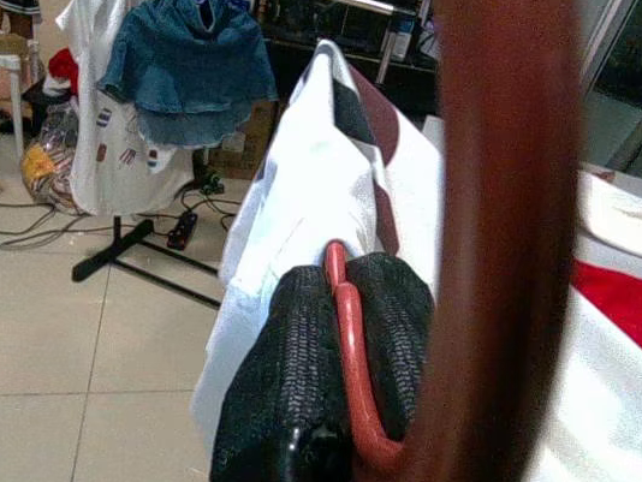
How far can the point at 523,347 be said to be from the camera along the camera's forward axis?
0.07 m

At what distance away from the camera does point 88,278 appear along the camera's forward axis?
53.59 inches

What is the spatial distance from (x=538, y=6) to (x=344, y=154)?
0.08 metres

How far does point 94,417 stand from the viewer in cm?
103.4

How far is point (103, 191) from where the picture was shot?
124.0 centimetres

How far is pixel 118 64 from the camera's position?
3.447 feet

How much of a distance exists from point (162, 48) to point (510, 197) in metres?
1.16

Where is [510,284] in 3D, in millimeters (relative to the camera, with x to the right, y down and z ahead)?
(24, 6, 64)

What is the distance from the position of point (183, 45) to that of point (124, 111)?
229 millimetres

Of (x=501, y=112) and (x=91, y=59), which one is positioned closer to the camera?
(x=501, y=112)

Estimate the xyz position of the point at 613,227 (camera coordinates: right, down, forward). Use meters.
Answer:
(0.433, -0.020, 0.742)

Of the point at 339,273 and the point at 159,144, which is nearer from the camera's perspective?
the point at 339,273

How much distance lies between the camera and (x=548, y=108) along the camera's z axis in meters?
0.06

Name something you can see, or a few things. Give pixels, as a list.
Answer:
- red hanger (350, 357)

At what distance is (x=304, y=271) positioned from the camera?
83 millimetres

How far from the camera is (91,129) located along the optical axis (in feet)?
3.75

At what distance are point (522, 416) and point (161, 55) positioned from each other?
1.17 metres

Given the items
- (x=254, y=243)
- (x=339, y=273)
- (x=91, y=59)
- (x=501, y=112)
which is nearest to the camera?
(x=501, y=112)
